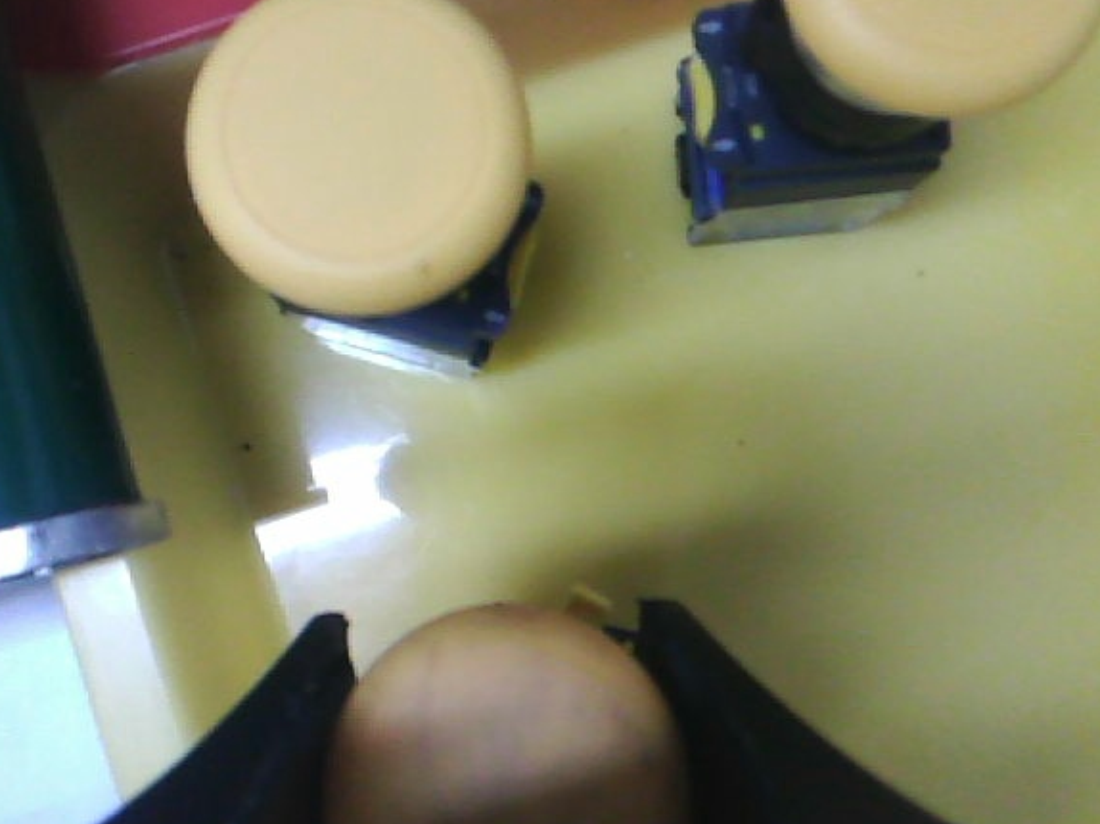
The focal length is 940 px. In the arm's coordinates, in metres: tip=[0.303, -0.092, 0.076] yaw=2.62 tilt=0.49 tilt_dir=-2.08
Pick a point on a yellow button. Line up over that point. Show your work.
Yellow button: pixel (361, 119)
Spot straight below the gripper: (512, 683)
Offset right in the picture ≈ -0.016 m
Offset up in the picture ≈ 0.064 m
Picture right, in the arm's axes = (cos(yaw), sin(yaw)) = (cos(2.62), sin(2.62)) = (-0.867, 0.498)
Picture up, in the arm's axes = (-sin(yaw), cos(yaw)) = (-0.498, -0.867)
Move = offset right × picture right + offset up × picture up = -0.016 × (-0.867, 0.498) + 0.064 × (-0.498, -0.867) = (-0.018, -0.063) m
Target = tip + move = (0.303, -0.092) + (-0.018, -0.063) = (0.285, -0.155) m
Length of the move = √((-0.018)² + (-0.063)²) = 0.066 m
Lined up already (within 0.02 m)? 0.066 ≥ 0.02, so no
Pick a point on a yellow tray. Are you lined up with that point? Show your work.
Yellow tray: pixel (832, 441)
Spot straight below the gripper: (512, 683)
Offset right in the picture ≈ 0.061 m
Offset up in the picture ≈ 0.036 m
Picture right, in the arm's axes = (cos(yaw), sin(yaw)) = (cos(2.62), sin(2.62)) = (-0.867, 0.498)
Picture up, in the arm's axes = (-sin(yaw), cos(yaw)) = (-0.498, -0.867)
Move = offset right × picture right + offset up × picture up = 0.061 × (-0.867, 0.498) + 0.036 × (-0.498, -0.867) = (-0.071, -0.001) m
Target = tip + move = (0.303, -0.092) + (-0.071, -0.001) = (0.232, -0.093) m
Length of the move = √((-0.071)² + (-0.001)²) = 0.071 m
Lined up (within 0.02 m)? 0.071 ≥ 0.02, so no
